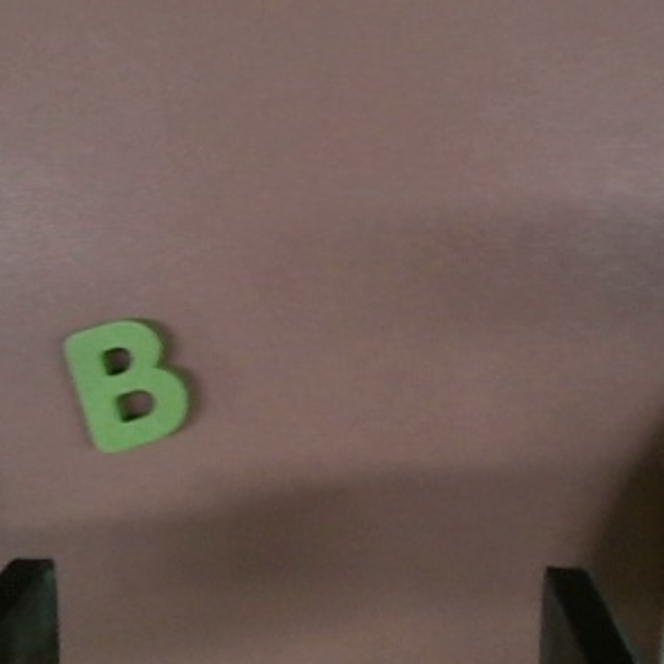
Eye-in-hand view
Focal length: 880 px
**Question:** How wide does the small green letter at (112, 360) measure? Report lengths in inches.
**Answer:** 0.9

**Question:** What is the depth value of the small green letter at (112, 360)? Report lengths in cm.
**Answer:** 22.3

